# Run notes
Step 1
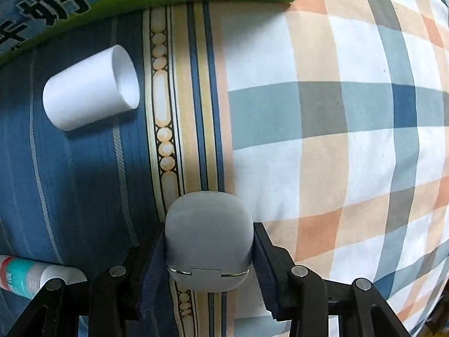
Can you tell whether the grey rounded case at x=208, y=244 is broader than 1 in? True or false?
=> True.
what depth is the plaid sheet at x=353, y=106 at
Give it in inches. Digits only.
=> 4.1
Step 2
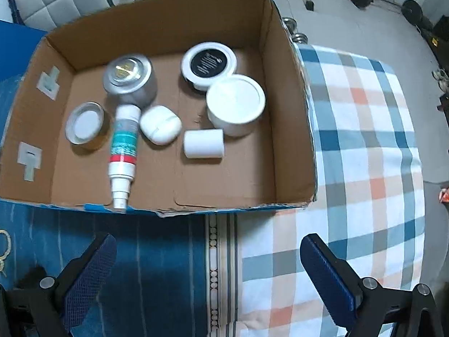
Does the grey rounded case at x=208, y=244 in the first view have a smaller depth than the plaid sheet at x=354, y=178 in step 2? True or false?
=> True.
